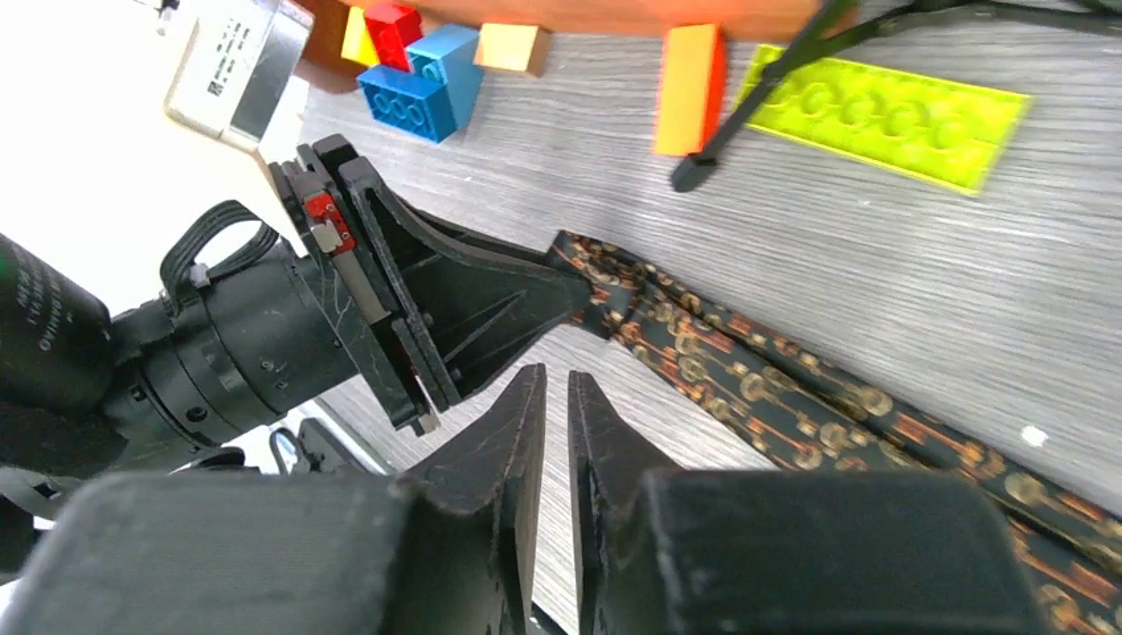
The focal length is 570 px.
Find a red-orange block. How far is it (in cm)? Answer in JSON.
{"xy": [398, 29], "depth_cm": 34.2}
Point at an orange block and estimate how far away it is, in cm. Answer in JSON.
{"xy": [695, 60], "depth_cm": 24.5}
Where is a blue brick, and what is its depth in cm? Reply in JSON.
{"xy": [406, 98], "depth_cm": 35.6}
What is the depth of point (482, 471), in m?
0.081
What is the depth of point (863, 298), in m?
0.216
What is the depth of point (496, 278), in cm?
22.8
